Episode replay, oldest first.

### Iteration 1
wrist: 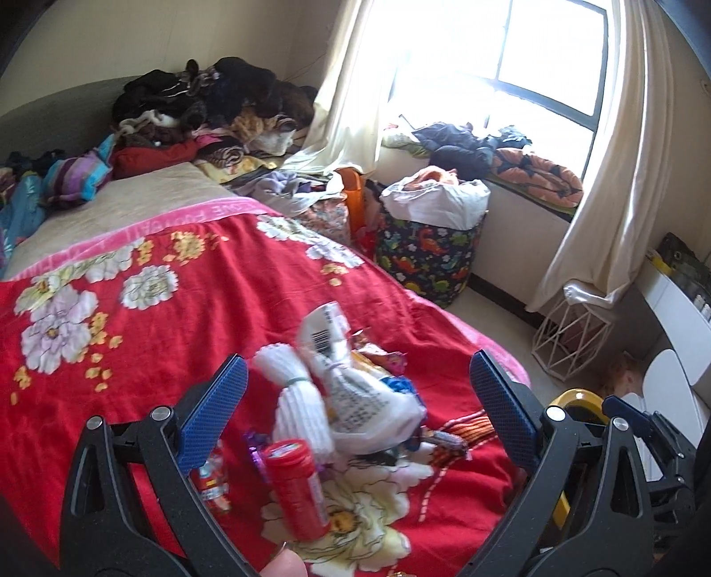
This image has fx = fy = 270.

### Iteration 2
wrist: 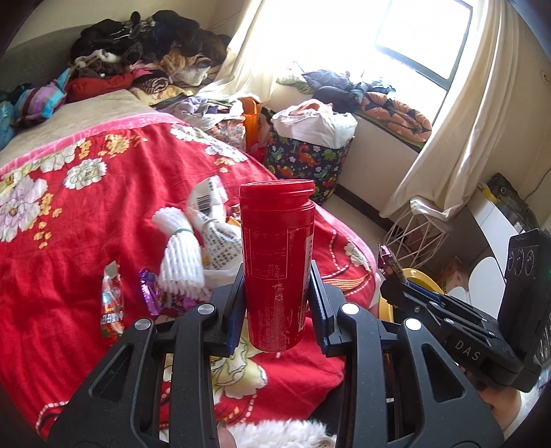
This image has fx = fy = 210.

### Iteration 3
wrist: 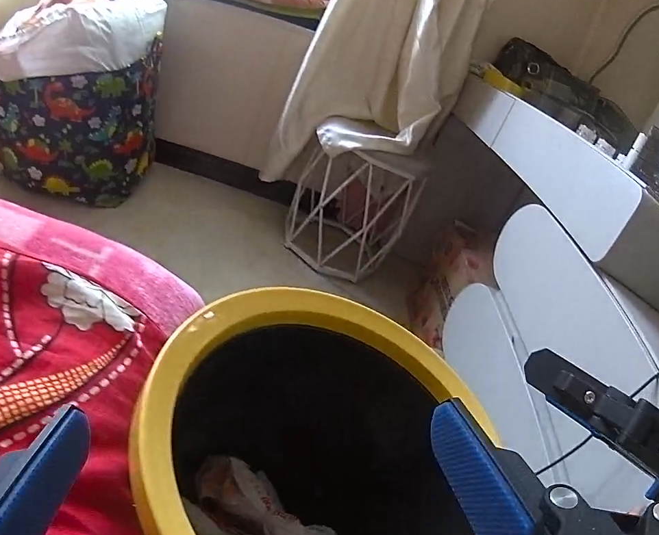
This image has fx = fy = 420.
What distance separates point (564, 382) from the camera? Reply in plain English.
The picture puts point (564, 382) at a depth of 168 mm.

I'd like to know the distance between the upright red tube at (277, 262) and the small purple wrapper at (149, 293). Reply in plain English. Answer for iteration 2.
The straight-line distance between the upright red tube at (277, 262) and the small purple wrapper at (149, 293) is 170 mm.

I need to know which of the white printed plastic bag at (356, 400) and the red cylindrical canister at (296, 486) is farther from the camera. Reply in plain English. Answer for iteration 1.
As for the white printed plastic bag at (356, 400) and the red cylindrical canister at (296, 486), the farther away is the white printed plastic bag.

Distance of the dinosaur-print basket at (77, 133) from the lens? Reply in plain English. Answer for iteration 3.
The camera is separated from the dinosaur-print basket at (77, 133) by 923 mm.

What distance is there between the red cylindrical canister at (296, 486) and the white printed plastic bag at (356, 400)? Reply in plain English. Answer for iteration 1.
The red cylindrical canister at (296, 486) and the white printed plastic bag at (356, 400) sit about 87 mm from each other.

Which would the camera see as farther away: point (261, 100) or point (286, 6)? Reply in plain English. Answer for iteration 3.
In terms of distance to the camera, between point (261, 100) and point (286, 6) the larger belongs to point (261, 100).

